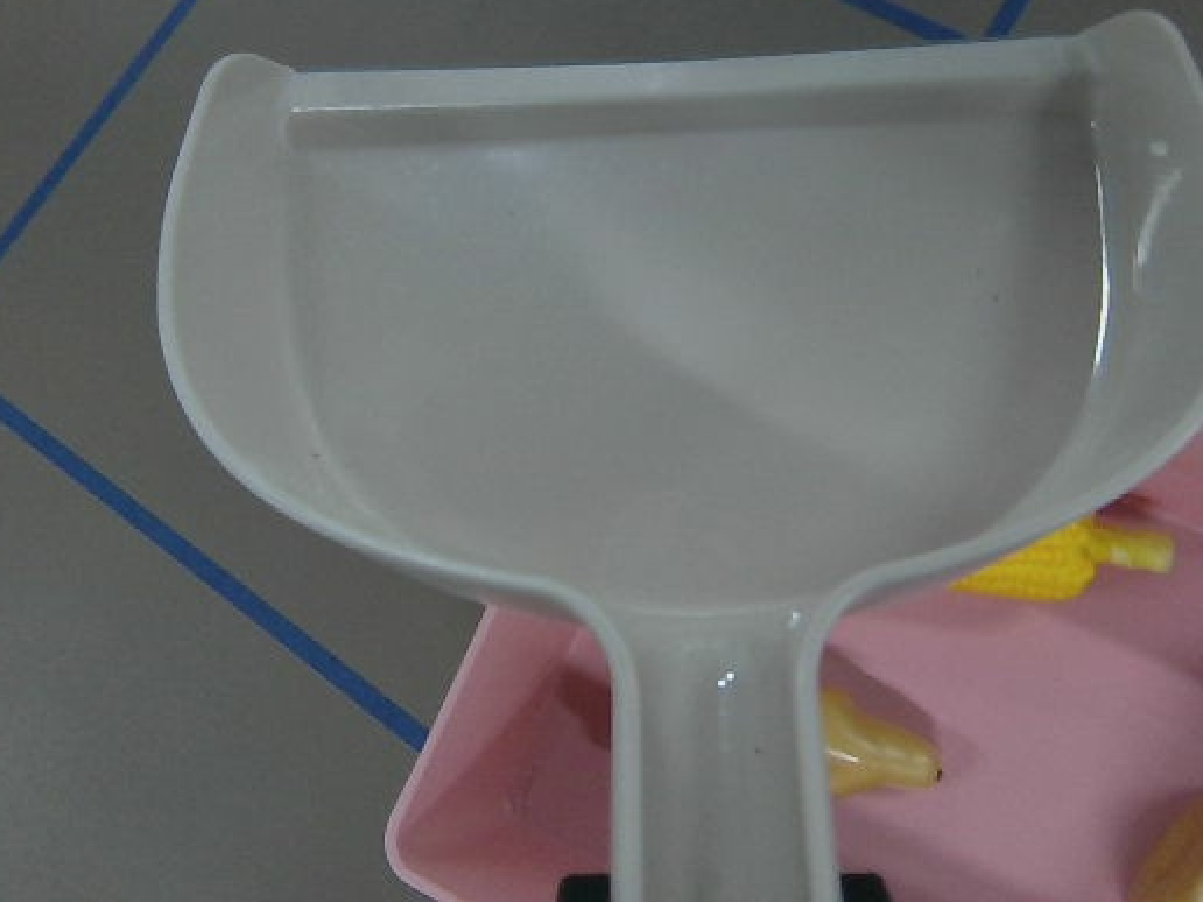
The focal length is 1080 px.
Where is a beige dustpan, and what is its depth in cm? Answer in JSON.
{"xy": [691, 346], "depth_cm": 24.8}
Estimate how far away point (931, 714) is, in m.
0.431
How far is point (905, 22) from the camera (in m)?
0.523
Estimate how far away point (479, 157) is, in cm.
26.1
